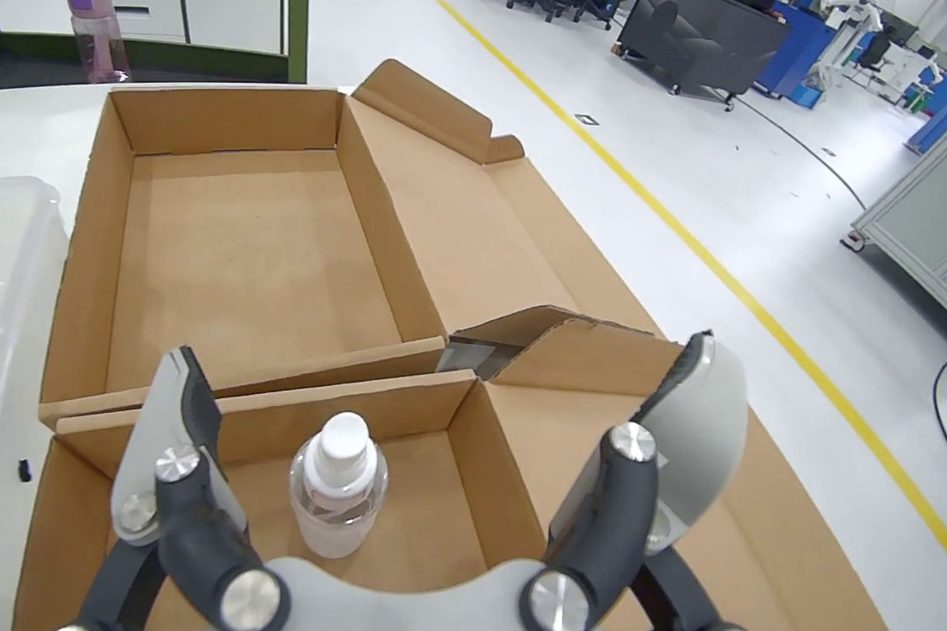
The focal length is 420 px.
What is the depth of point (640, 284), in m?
1.458
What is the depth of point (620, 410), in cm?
29.6
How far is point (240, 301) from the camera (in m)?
0.323
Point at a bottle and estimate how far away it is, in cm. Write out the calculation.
Location: (95, 22)
Edges: (75, 35), (118, 23)
Apparent size = √((118 − 75)² + (35 − 23)²) = 45 px
True size ≈ 7.5 cm
Distance from the camera = focal length × true size ÷ apparent size = 420 × 7.5 ÷ 45 = 70.0 cm
